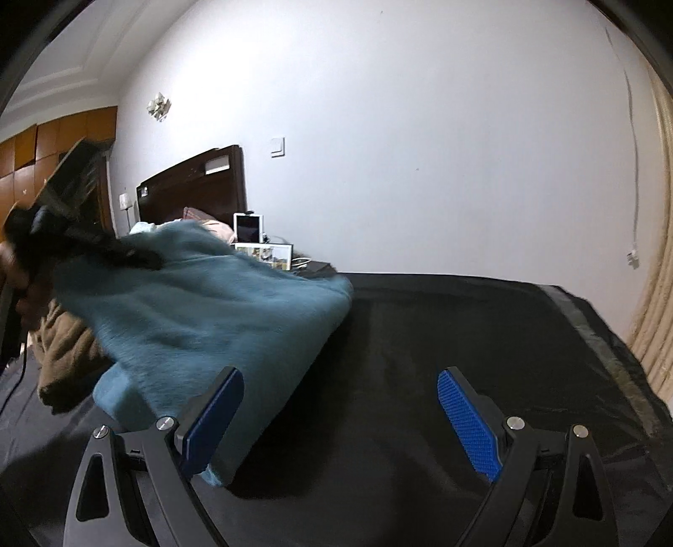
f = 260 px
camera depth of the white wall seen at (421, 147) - 0.752 meters
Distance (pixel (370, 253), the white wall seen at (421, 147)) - 0.455 meters
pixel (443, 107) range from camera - 0.645 meters
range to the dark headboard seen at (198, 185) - 1.326 meters
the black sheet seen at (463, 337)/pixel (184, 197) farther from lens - Pixel (184, 197)
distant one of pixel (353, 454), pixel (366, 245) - Pixel (366, 245)
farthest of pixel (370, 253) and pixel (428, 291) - Pixel (370, 253)
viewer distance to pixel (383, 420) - 0.195 meters
